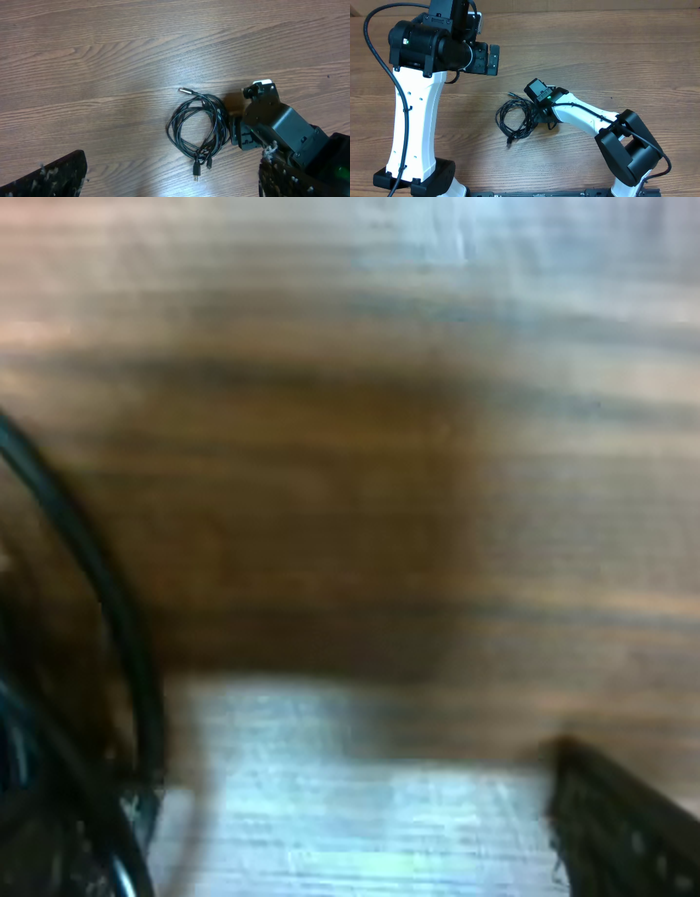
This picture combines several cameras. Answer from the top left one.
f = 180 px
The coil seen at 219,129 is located 0.358 metres from the end effector's fingertips.
